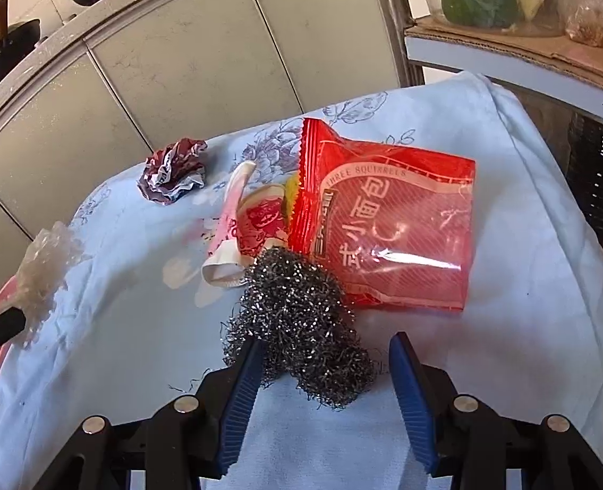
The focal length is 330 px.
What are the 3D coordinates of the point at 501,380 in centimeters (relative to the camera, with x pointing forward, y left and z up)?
(10.6, -8.0, -5.5)

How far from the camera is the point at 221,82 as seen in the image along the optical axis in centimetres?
71.6

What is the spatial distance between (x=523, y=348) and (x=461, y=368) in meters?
0.029

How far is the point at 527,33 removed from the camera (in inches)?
9.37

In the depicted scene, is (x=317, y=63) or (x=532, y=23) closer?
(x=532, y=23)

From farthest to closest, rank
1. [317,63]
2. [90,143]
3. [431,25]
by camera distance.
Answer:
[317,63] → [90,143] → [431,25]

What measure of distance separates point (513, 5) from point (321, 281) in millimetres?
374

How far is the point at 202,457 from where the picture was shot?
6.1 cm

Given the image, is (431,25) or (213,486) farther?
(431,25)

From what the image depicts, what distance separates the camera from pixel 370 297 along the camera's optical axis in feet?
0.443

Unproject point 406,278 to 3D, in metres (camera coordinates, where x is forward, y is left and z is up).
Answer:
(0.126, -0.042, -0.013)

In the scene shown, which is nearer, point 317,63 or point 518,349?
point 518,349

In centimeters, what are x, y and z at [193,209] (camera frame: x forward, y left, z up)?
(27.6, 9.5, 3.1)

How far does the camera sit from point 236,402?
8.3 centimetres

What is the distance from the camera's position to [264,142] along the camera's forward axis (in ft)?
0.929

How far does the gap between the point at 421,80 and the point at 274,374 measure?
1.445ft

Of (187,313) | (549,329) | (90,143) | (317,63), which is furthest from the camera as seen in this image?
(317,63)

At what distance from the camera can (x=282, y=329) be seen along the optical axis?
120mm

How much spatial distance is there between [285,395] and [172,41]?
2.500 ft

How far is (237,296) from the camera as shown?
7.63 inches

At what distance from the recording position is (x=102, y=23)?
48.8cm

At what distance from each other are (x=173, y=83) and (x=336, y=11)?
0.479m

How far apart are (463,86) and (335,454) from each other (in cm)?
27.3
